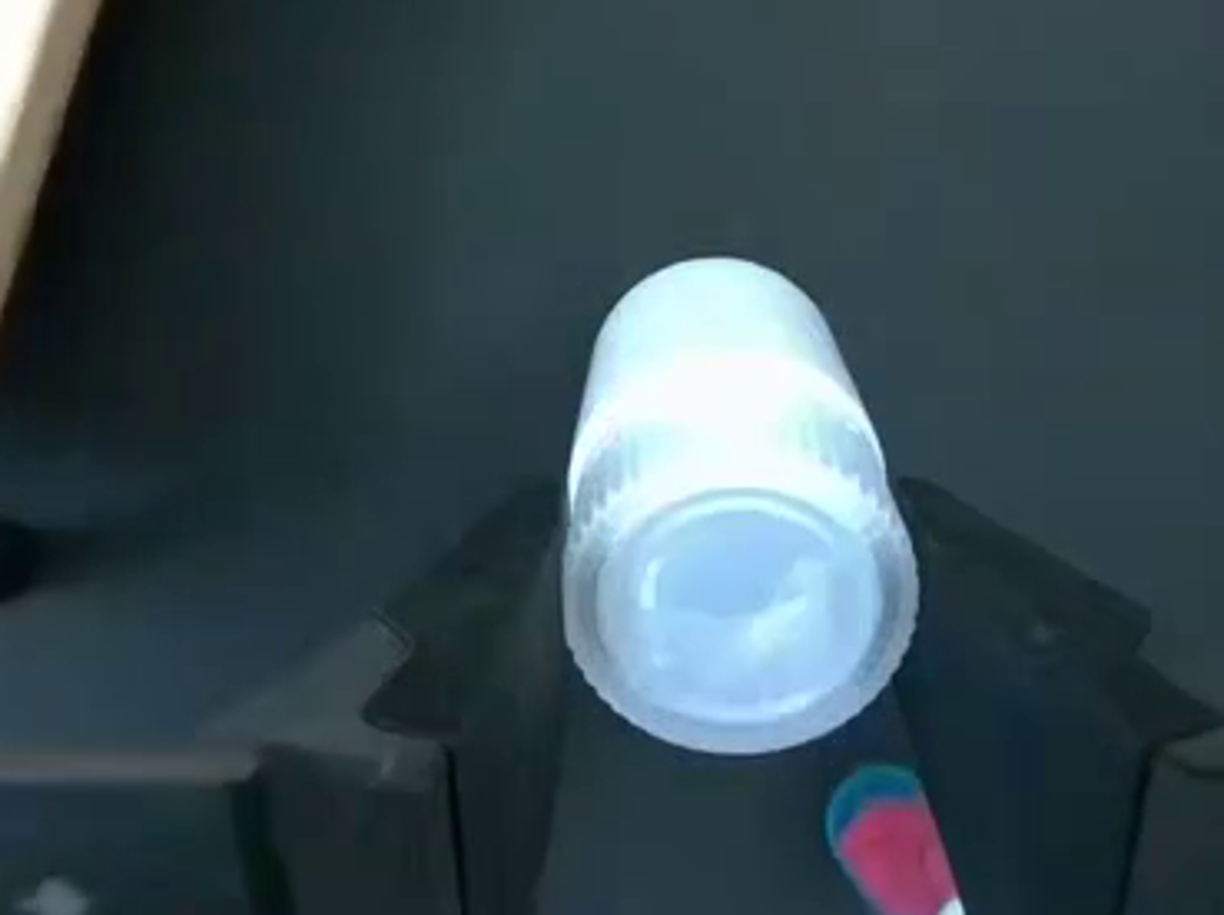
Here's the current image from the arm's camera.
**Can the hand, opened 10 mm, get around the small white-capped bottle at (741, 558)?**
Nope

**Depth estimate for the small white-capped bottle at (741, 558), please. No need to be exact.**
Estimated at 88 mm.

